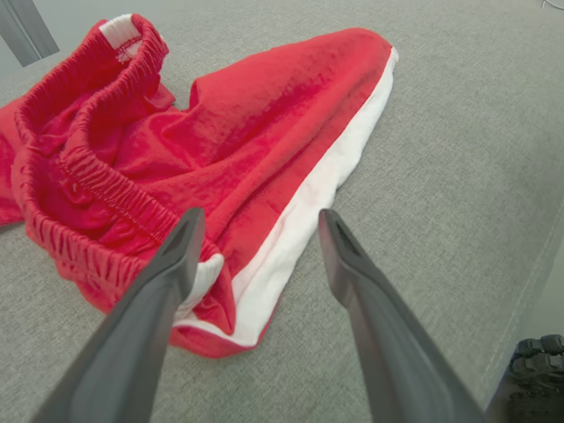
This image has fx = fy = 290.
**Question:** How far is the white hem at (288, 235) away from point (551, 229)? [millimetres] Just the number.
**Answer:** 173

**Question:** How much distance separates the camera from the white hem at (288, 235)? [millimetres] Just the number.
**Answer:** 154

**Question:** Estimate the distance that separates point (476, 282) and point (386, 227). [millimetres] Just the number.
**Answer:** 55

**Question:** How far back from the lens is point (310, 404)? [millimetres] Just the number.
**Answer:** 127

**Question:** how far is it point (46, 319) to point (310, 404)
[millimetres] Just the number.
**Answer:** 130

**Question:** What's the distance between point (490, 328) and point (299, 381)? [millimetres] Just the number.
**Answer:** 104

